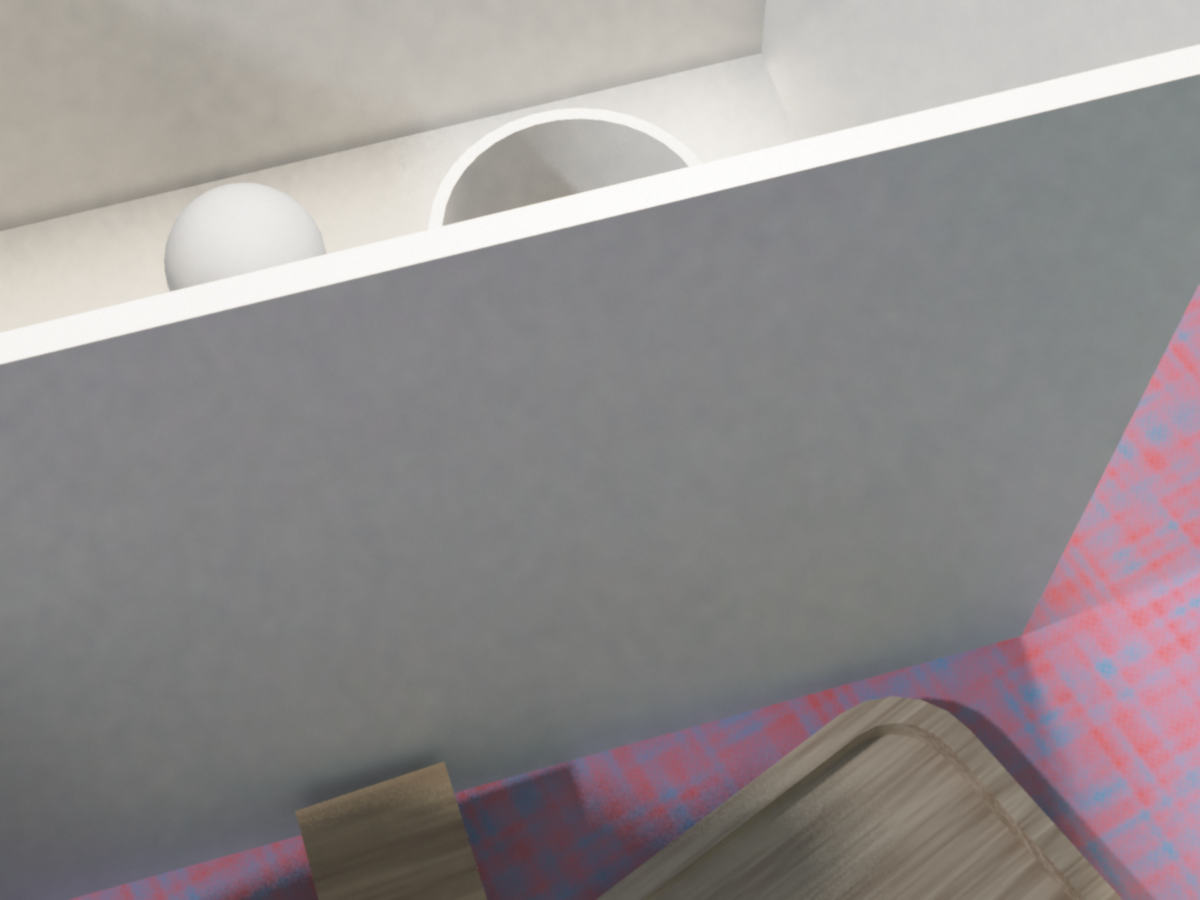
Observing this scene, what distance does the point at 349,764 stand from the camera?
1.272ft

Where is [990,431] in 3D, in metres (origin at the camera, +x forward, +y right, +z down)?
(0.329, 0.073, -0.003)

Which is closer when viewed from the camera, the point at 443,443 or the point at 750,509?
the point at 443,443

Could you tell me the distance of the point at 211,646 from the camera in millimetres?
316

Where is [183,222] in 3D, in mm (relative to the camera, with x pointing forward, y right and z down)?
(456, -108, -59)

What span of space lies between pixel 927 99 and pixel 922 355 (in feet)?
0.394

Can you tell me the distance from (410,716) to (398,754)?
2.2 centimetres

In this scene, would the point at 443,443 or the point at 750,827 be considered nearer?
the point at 443,443

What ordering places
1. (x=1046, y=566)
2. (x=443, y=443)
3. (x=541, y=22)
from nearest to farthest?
1. (x=443, y=443)
2. (x=1046, y=566)
3. (x=541, y=22)

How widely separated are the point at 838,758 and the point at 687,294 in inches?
7.75

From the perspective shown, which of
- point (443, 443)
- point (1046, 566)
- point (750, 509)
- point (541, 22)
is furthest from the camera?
point (541, 22)

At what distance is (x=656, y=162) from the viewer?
422mm

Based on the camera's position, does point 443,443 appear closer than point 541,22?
Yes

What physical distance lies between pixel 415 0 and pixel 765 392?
0.730ft

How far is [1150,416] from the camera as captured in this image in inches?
18.47

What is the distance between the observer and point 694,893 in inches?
16.09

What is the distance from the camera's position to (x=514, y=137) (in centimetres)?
41.8

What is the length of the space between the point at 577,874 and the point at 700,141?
0.710 feet

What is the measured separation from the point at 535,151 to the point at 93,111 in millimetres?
130

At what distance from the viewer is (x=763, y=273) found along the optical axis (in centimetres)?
25.8

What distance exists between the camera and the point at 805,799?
0.419m

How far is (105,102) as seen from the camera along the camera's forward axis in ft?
1.538

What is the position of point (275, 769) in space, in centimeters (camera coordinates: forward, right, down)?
(37.8, -7.0, 6.9)
